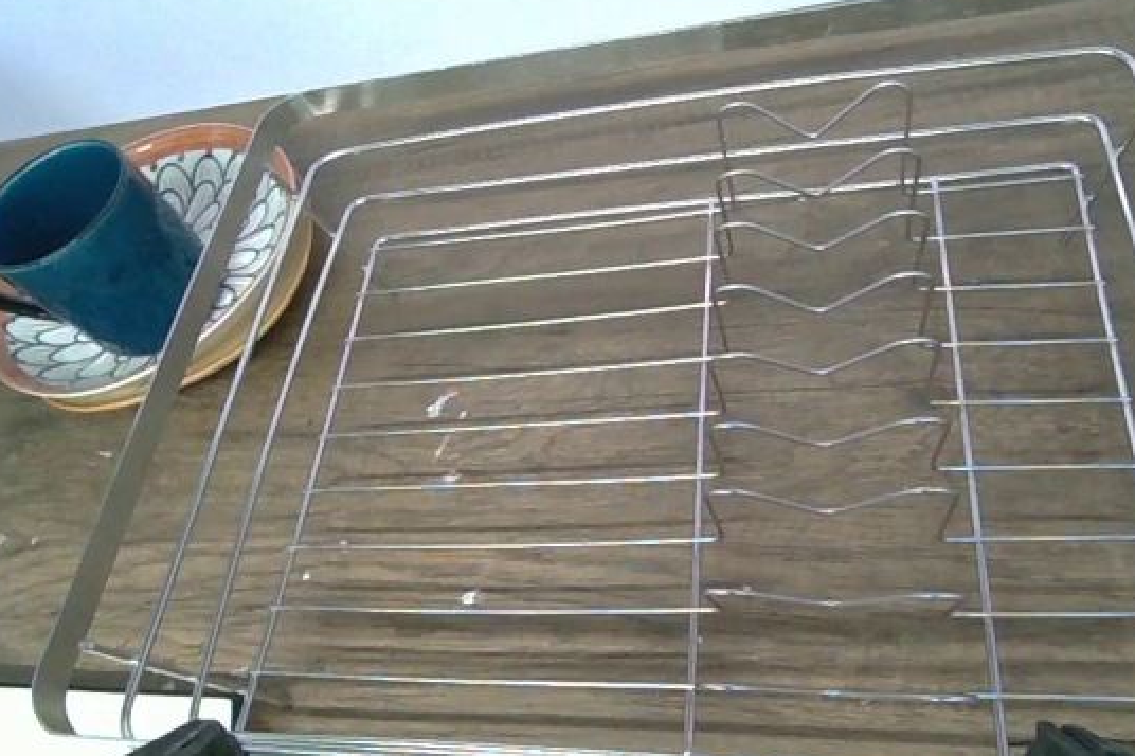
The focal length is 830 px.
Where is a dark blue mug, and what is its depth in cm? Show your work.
Location: (100, 255)
Edge pixels: (50, 313), (115, 146)
Size in the image = √((115 − 50)² + (313 − 146)²) = 179 px
Physical size ≈ 9.5 cm
Depth = focal length × physical size / size in the image = 830 × 9.5 / 179 = 44.1 cm
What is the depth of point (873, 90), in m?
0.47
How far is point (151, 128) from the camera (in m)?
0.63
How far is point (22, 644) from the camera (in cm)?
42.7
